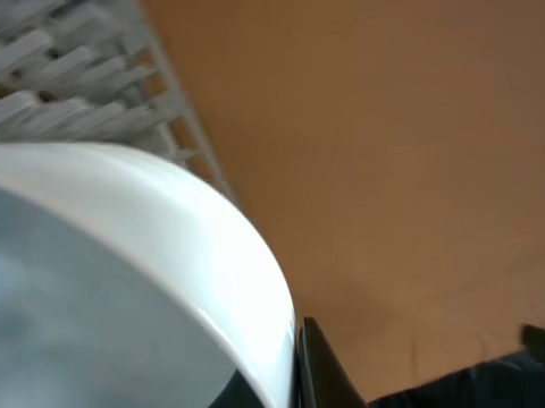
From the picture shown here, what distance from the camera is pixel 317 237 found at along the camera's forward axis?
0.555 meters

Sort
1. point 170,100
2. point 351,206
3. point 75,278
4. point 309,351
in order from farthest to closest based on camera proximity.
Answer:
point 351,206 > point 170,100 > point 75,278 > point 309,351

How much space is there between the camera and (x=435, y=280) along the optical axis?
0.542m

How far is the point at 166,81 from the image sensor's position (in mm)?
475

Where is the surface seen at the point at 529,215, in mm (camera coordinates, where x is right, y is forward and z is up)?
(370, 505, -17)

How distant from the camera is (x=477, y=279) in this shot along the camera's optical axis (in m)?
0.533

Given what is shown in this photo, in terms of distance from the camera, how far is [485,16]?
46.5 cm

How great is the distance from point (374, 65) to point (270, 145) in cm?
18.2

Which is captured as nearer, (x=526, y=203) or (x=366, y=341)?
(x=526, y=203)

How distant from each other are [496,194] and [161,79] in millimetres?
484

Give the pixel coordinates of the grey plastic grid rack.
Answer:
(33, 57)

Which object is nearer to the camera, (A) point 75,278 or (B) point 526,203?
(A) point 75,278

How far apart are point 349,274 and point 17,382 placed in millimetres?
491

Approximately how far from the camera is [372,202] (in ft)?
1.751

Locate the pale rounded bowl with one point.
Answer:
(101, 249)

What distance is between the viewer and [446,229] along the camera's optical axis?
20.70 inches

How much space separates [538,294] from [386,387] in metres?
0.276

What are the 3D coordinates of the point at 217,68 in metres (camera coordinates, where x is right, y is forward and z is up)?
(-0.077, 0.529, 0.193)

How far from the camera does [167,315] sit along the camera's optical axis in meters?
0.104
